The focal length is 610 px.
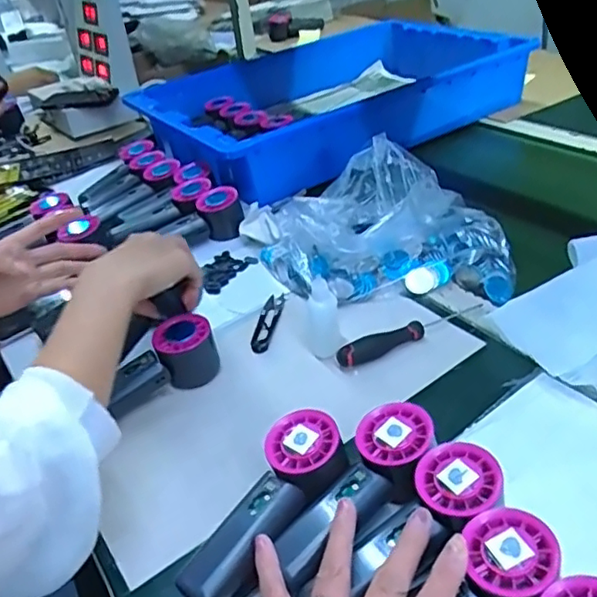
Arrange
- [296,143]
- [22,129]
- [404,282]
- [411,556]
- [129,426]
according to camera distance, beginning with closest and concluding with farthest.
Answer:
1. [411,556]
2. [129,426]
3. [404,282]
4. [296,143]
5. [22,129]

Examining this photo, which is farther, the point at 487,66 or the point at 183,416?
the point at 487,66

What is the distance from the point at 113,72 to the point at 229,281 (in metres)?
0.738

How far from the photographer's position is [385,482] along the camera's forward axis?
433 millimetres

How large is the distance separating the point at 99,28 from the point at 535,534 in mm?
1220

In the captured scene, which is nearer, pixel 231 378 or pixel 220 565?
pixel 220 565

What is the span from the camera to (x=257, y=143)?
2.750 ft

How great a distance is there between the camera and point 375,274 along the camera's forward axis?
0.690 metres

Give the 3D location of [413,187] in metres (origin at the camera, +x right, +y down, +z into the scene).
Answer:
(0.138, -0.134, 0.736)

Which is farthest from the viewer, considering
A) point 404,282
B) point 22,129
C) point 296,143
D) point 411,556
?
point 22,129

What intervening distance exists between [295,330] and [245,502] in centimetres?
23.9

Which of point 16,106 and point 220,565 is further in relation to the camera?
point 16,106

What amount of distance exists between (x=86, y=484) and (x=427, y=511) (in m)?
0.225

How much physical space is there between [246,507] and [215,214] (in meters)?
0.472

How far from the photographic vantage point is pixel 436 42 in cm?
123.7

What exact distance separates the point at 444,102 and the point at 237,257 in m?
0.476

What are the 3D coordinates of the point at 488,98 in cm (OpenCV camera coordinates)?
(33.6, -35.4, 107.6)

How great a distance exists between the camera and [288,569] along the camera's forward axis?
0.400 meters

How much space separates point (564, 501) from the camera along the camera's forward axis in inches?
17.53

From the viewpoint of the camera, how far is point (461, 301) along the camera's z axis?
65.5cm

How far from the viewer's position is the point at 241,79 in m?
1.210

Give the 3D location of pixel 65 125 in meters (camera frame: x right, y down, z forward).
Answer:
(-0.489, -0.363, 1.277)

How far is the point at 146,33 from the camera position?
5.742 ft
